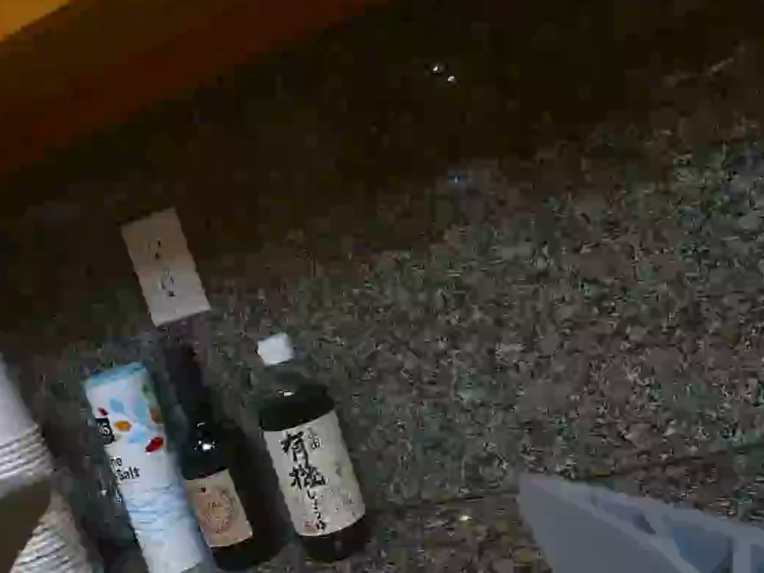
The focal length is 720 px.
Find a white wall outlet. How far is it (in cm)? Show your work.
Location: (166, 270)
Opposite edges: (147, 216), (182, 318)
Span in the image = sqrt((182 - 147)^2 + (318 - 216)^2) = 108 px
Actual span ≈ 11.0 cm
Depth = focal length * actual span / span in the image = 720 * 11.0 / 108 = 73.3 cm
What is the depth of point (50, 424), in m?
0.827
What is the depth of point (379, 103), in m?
0.631
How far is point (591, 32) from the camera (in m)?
0.561
